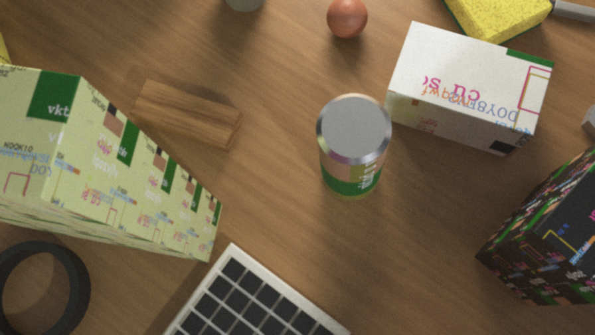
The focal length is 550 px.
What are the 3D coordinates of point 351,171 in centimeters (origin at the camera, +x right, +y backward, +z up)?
(3.9, -39.4, -0.3)

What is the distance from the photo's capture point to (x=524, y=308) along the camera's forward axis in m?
0.469

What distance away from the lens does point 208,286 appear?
480 mm

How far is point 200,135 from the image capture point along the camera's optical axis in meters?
0.509

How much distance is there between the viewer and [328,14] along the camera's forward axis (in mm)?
522

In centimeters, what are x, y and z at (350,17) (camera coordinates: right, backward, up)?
(4.9, -51.1, 13.9)

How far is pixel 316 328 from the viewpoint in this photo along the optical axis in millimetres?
461

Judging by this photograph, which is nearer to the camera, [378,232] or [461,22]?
[378,232]

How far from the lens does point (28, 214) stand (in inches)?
12.83

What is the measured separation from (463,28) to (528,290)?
0.826 feet

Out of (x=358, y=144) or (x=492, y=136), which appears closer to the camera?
(x=358, y=144)

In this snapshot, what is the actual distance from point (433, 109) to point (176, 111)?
23.4 centimetres

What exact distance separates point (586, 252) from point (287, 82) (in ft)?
1.013

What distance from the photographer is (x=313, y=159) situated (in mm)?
517

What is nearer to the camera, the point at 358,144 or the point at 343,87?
the point at 358,144

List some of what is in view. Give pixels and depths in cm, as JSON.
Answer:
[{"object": "can", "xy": [352, 145], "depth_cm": 37.8}, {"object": "plug", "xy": [573, 11], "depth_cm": 52.3}, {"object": "ball", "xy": [346, 18], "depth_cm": 51.1}, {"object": "box", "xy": [467, 90], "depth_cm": 45.1}]

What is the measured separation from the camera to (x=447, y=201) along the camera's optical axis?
0.497m

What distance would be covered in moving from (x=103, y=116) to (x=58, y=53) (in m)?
0.357
